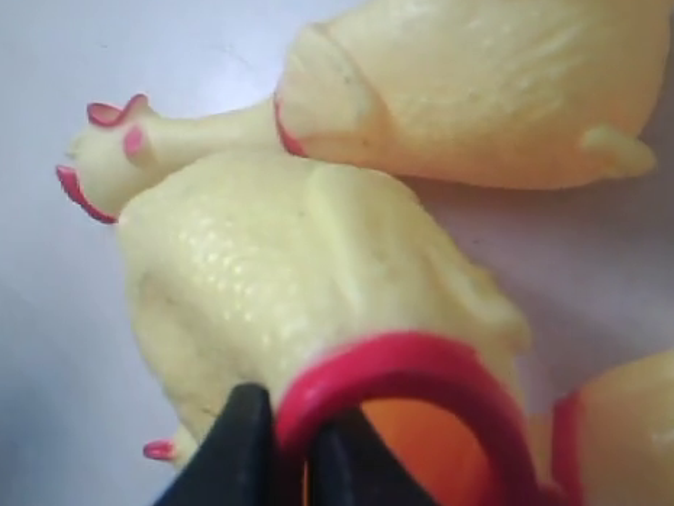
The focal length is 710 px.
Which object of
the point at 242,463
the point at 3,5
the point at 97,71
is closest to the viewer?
the point at 242,463

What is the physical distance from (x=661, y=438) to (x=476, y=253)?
11.2 centimetres

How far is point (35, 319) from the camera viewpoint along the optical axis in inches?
15.45

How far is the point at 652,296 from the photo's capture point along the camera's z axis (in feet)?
0.785

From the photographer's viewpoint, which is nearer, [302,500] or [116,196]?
[302,500]

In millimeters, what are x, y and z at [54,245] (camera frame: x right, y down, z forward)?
(-161, -4, 399)

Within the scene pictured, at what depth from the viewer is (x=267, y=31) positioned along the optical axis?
35.1cm

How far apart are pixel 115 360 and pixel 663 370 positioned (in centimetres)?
26.1

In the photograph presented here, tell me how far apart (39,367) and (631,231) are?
30.0cm

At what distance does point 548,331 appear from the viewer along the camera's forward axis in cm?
25.2

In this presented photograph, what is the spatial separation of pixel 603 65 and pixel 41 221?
12.79 inches

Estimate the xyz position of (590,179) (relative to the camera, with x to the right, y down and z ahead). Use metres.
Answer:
(0.076, -0.022, 0.222)

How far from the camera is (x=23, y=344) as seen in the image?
1.288 feet

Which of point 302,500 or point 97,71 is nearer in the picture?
point 302,500

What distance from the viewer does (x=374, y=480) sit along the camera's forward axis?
85 mm

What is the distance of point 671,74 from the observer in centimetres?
25.1

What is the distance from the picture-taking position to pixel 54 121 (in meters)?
0.425

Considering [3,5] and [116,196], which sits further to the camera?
[3,5]

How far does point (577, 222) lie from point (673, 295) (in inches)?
1.50

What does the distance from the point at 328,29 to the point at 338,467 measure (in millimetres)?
174

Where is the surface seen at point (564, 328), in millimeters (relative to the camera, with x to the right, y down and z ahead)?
(77, 26, 250)

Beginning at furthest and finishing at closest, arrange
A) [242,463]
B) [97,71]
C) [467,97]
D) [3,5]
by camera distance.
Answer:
[3,5] > [97,71] > [467,97] > [242,463]

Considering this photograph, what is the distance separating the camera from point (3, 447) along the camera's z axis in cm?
38.1
